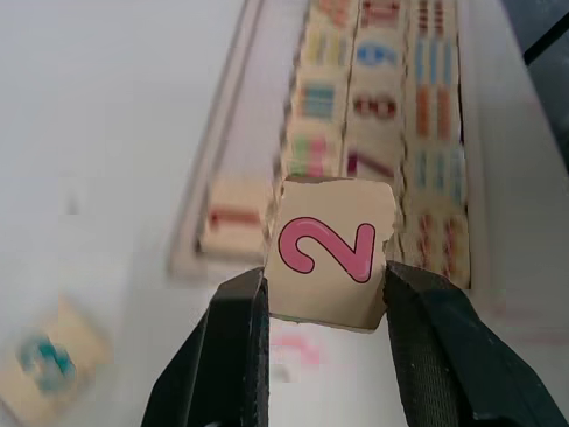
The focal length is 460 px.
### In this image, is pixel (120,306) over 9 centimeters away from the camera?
Yes.

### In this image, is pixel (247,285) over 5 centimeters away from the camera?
Yes.

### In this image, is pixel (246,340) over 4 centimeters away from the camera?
Yes.

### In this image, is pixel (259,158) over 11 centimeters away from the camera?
Yes.

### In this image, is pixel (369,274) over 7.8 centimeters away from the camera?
Yes.

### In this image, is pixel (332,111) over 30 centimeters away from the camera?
No.

